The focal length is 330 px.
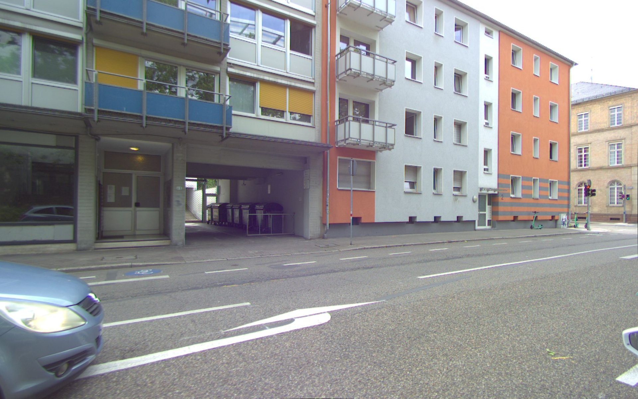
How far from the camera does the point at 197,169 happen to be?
16314 millimetres

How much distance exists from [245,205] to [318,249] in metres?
7.50

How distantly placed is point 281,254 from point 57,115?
702 cm

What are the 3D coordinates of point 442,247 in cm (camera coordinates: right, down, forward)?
(424, 154, 1143)

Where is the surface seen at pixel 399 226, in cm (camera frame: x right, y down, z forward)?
(395, 119, 1651)

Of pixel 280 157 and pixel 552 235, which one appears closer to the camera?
pixel 280 157

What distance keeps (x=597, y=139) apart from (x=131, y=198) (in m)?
46.7

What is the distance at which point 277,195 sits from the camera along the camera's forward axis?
1676cm

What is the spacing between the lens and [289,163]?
13847 mm

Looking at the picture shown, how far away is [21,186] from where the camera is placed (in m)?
18.9

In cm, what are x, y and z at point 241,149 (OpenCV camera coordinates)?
(-313, -197, 1275)

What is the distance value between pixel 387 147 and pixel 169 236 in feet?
31.3

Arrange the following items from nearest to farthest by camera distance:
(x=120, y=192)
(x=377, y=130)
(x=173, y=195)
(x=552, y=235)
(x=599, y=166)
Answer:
1. (x=173, y=195)
2. (x=120, y=192)
3. (x=377, y=130)
4. (x=552, y=235)
5. (x=599, y=166)

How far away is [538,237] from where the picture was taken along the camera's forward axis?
15.1 m

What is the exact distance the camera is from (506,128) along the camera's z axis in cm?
2130

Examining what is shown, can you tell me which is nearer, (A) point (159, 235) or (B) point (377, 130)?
(A) point (159, 235)

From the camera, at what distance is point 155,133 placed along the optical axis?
1068 cm

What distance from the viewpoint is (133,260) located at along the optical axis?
331 inches

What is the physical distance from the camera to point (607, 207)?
3665 cm

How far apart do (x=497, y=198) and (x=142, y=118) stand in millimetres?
19933

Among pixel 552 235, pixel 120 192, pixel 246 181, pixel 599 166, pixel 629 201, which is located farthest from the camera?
pixel 599 166

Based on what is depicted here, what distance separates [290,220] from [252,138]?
5.02 metres

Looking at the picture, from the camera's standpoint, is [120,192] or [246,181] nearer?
[120,192]
